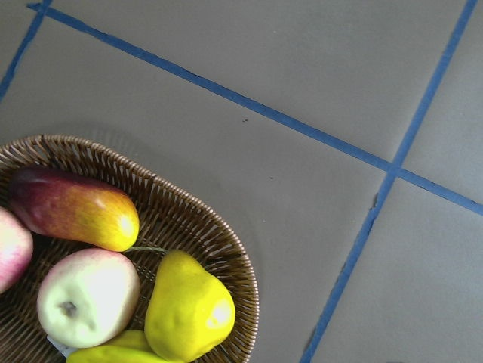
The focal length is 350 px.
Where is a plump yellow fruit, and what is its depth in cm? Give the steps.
Position in the image: (190, 315)
Opposite edges: (151, 299), (234, 321)
Span in pixels = √((234 - 151)² + (321 - 299)²) = 86 px
Actual span ≈ 7.2 cm
Depth = focal length · actual span / span in pixels = 350 · 7.2 / 86 = 29.3 cm
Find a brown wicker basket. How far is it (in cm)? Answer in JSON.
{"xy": [176, 221], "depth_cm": 33.7}
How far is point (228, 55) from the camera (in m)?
0.360
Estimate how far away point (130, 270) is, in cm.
31.1
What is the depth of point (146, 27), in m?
0.361
